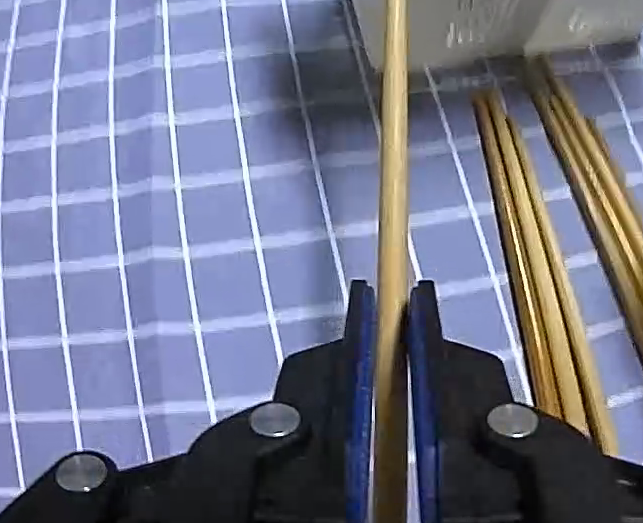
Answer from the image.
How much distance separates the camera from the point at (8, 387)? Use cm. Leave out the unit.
20.8
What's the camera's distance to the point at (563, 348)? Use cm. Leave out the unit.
20.6
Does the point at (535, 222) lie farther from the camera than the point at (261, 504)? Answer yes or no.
yes
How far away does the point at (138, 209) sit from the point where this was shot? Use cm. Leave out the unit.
22.8
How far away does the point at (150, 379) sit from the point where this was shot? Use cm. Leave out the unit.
21.0
